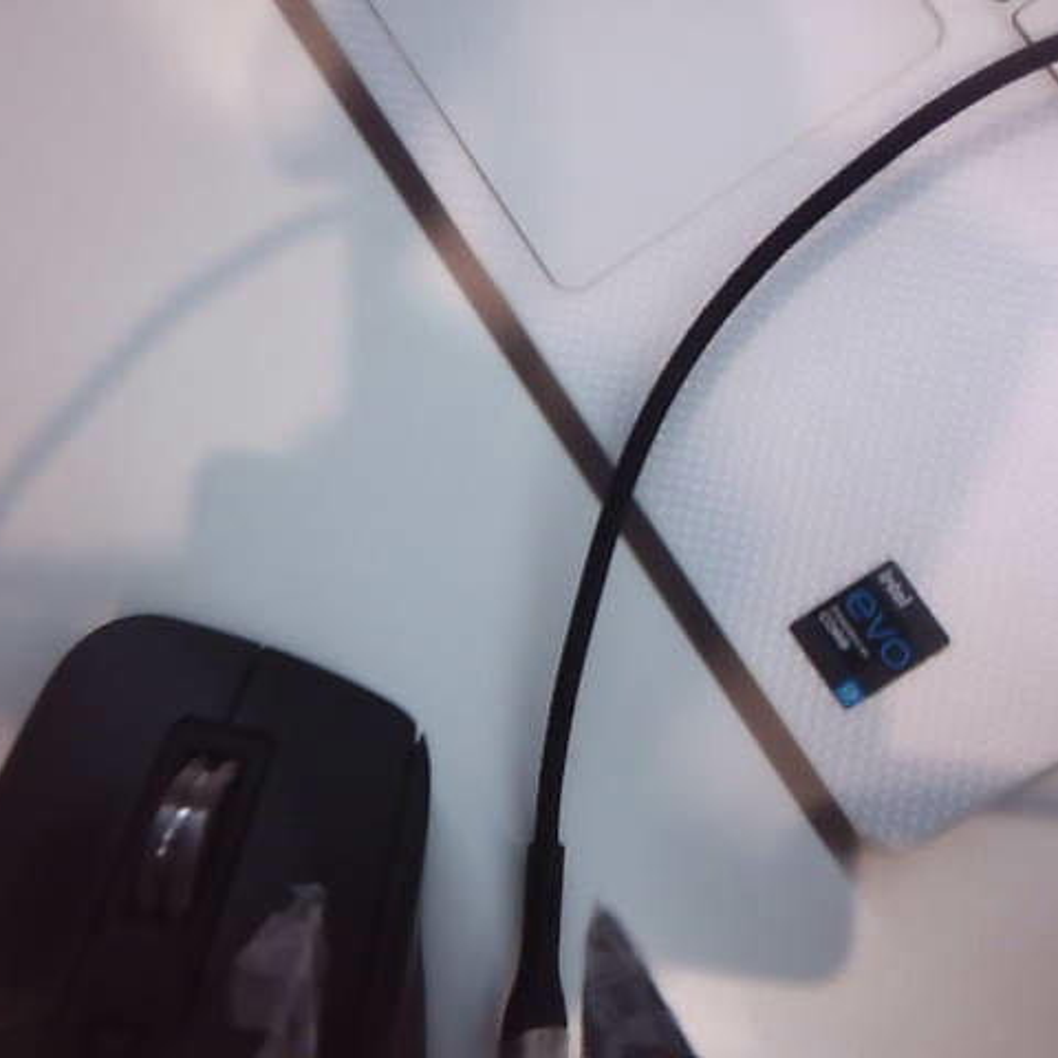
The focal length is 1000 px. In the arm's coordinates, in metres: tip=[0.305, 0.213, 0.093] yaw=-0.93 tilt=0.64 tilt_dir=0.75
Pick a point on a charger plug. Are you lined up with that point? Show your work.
Charger plug: at (536, 1001)
Spot straight below the gripper: (516, 810)
Offset right in the picture ≈ 0.003 m
Offset up in the picture ≈ -0.024 m
Picture right, in the arm's axes = (cos(yaw), sin(yaw)) = (cos(-0.93), sin(-0.93)) = (0.598, -0.802)
Picture up, in the arm's axes = (-sin(yaw), cos(yaw)) = (0.802, 0.598)
Move = offset right × picture right + offset up × picture up = 0.003 × (0.598, -0.802) + (-0.024) × (0.802, 0.598) = (-0.017, -0.017) m
Goal = tip + move = (0.305, 0.213) + (-0.017, -0.017) = (0.288, 0.196) m
Length of the move = √((-0.017)² + (-0.017)²) = 0.024 m
Lined up (within 0.02 m)? 0.024 ≥ 0.02, so no
